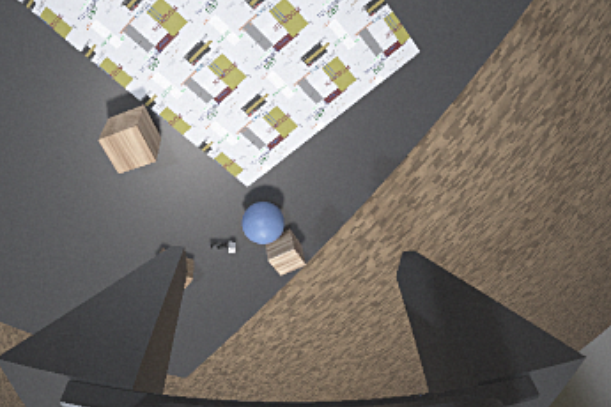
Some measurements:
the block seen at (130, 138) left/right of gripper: Left
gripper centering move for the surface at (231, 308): Left by 5.7 cm, down by 31.7 cm
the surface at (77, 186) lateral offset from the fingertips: Left by 20.2 cm
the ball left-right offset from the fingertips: Left by 1.2 cm
